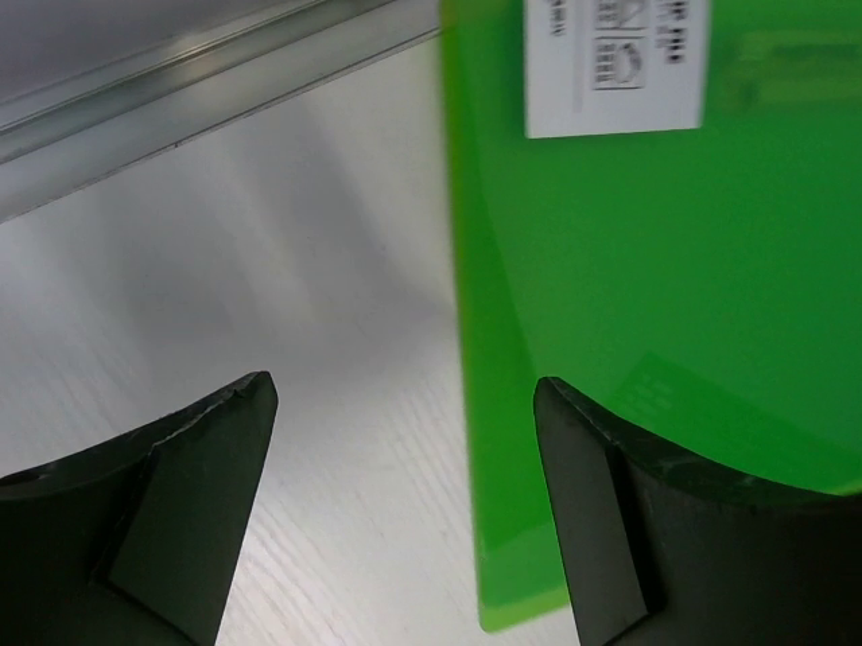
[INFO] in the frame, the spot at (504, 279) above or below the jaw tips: above
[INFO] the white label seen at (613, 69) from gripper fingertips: 127 mm
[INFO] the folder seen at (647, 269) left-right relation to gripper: right
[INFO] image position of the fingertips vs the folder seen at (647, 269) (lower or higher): lower
